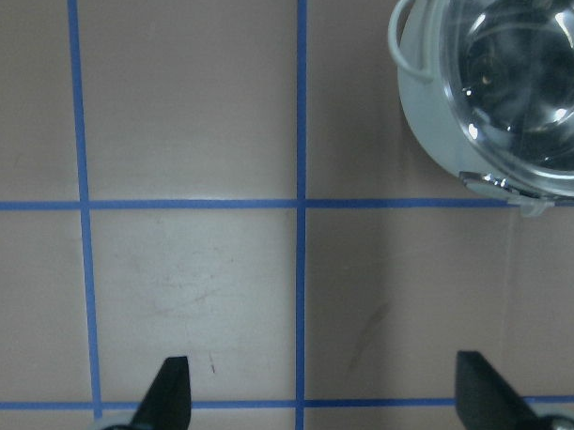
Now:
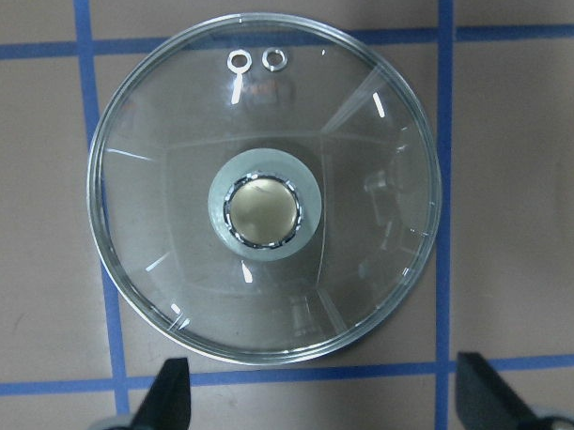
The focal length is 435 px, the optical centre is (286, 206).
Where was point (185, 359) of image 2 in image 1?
on the gripper
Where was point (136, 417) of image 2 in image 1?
on the gripper
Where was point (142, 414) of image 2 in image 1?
on the gripper
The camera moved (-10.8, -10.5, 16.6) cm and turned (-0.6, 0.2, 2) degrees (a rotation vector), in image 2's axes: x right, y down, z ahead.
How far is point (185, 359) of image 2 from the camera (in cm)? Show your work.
Match in image 1: it moves with the camera, so can't triangulate
Depth by eye ≈ 14.4 cm
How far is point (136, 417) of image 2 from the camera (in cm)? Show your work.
Match in image 1: it moves with the camera, so can't triangulate
Depth by eye ≈ 11.2 cm
